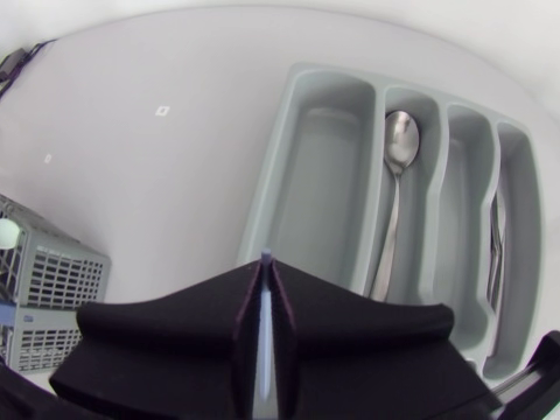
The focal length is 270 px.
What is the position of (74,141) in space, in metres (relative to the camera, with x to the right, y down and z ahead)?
(-0.317, -0.102, 0.309)

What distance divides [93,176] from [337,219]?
0.303 meters

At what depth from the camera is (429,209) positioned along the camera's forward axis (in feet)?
0.687

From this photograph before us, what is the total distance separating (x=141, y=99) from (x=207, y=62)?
0.355 ft

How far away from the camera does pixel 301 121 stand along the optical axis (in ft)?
0.879

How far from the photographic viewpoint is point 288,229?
240 millimetres

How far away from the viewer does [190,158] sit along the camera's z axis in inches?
10.85

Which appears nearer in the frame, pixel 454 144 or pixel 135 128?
pixel 454 144

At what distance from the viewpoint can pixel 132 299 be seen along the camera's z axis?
0.231 metres

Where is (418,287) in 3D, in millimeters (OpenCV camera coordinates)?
(113, 64, 190)

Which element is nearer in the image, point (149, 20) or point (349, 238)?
point (349, 238)

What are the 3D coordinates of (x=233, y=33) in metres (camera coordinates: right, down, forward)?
(-0.070, -0.276, 0.345)

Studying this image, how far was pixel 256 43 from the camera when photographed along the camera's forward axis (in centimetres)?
33.0

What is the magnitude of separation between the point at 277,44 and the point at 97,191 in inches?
12.41

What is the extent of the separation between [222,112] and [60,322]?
290 mm

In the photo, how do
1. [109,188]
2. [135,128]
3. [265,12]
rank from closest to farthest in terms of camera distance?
[109,188]
[135,128]
[265,12]

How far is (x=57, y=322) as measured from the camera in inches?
6.48

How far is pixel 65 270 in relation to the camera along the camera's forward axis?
177mm

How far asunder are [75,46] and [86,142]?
42.7 centimetres

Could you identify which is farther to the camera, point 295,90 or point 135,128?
point 135,128

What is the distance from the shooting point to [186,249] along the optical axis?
244mm

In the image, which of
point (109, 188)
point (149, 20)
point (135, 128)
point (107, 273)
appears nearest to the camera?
point (107, 273)

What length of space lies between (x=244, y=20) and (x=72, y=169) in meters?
0.359
